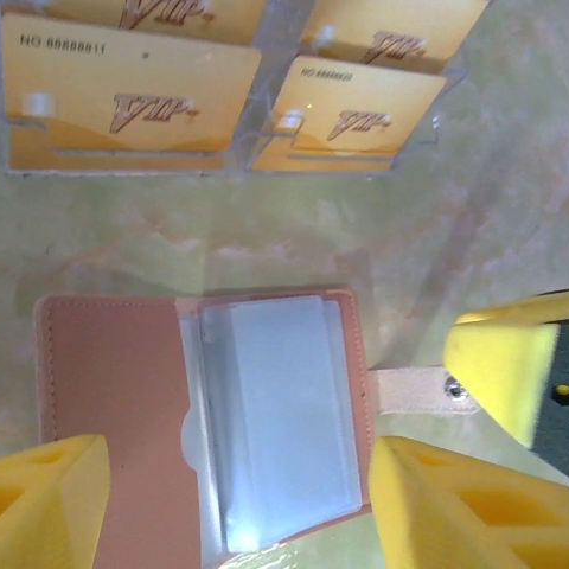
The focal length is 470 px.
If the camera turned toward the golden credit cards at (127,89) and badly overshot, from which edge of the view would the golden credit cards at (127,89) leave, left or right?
right

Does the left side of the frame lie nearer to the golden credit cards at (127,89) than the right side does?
yes

